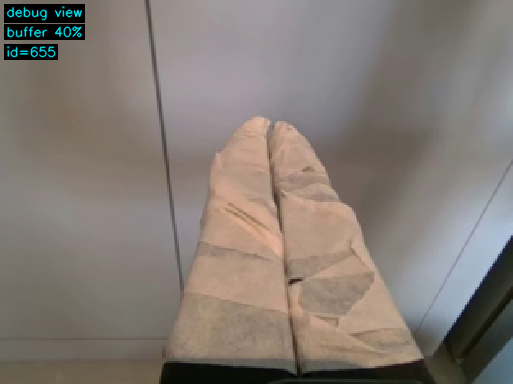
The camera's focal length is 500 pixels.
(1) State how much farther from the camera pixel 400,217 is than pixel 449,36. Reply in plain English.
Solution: Approximately 23.1 centimeters.
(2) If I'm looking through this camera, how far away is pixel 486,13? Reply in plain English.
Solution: About 52.5 centimeters.
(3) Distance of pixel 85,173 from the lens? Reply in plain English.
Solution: Roughly 64.9 centimeters from the viewpoint.
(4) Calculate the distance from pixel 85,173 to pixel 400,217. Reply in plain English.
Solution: My estimate is 45.8 centimeters.
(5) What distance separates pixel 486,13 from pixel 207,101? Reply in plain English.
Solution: I'd say 30.7 centimeters.
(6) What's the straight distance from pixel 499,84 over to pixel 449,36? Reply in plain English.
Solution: That's roughly 10.2 centimeters.
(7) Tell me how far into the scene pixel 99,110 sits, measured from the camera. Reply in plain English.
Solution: Around 57.4 centimeters.
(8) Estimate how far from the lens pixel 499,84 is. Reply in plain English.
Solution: I'd estimate 59.8 centimeters.
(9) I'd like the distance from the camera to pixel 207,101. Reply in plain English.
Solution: Around 57.8 centimeters.
